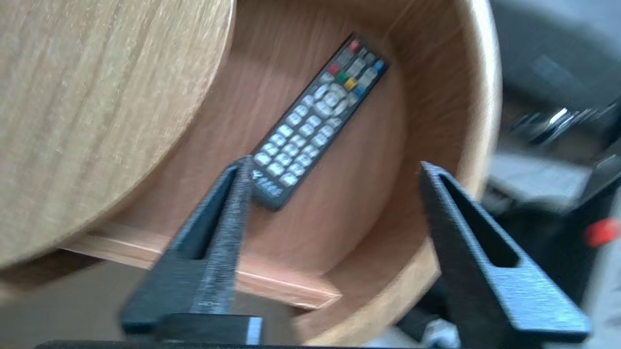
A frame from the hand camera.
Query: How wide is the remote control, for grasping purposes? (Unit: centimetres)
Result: 4.9 cm.
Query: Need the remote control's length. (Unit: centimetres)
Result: 17.7 cm.
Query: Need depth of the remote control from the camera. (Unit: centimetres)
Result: 27.7 cm.
